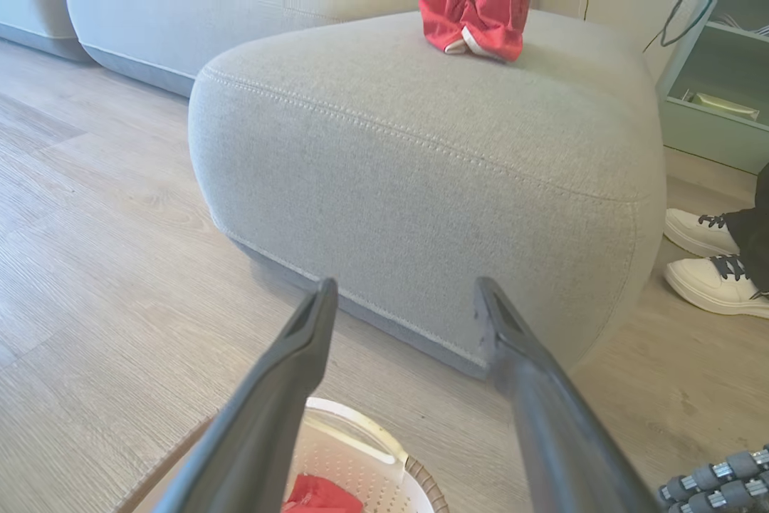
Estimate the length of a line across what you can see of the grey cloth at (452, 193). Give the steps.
Actual size ≈ 53.7 cm
Endpoints: (205, 196), (664, 191)
Apparent size = √((664 − 205)² + (196 − 191)²) = 459 px
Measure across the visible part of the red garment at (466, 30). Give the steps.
Actual size ≈ 11.5 cm
Endpoints: (424, 30), (522, 30)
Apparent size = 522 − 424 = 98 px
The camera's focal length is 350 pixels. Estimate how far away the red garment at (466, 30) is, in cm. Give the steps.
Distance = focal length × actual size / apparent size = 350 × 11.5 / 98 = 41.1 cm
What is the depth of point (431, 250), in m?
0.34
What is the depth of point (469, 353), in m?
0.40
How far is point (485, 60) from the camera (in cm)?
40.3
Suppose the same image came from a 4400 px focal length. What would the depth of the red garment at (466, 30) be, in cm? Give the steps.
Distance = focal length × actual size / apparent size = 4400 × 11.5 / 98 = 516.3 cm
